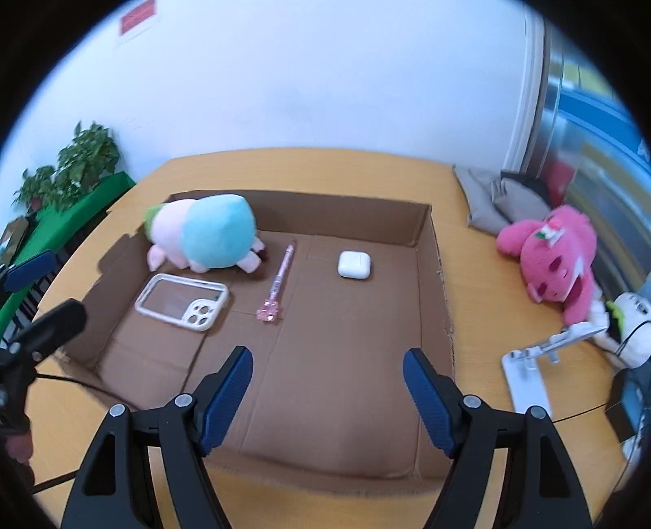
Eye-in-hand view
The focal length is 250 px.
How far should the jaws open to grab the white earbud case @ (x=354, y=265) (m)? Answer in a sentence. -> To grasp the white earbud case @ (x=354, y=265), the gripper must open about 0.046m.
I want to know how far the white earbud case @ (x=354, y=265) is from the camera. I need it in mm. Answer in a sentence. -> The range from the camera to the white earbud case @ (x=354, y=265) is 335mm.
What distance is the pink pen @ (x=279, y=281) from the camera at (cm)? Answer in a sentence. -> Looking through the camera, the pink pen @ (x=279, y=281) is about 33.0cm away.
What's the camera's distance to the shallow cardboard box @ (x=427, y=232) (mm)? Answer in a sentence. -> The shallow cardboard box @ (x=427, y=232) appears at a camera distance of 322mm.
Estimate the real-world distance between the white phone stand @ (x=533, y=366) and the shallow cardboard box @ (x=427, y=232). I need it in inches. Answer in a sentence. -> Between the white phone stand @ (x=533, y=366) and the shallow cardboard box @ (x=427, y=232), the distance is 9.5in.
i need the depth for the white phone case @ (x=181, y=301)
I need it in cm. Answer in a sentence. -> Looking through the camera, the white phone case @ (x=181, y=301) is about 30.8cm away.
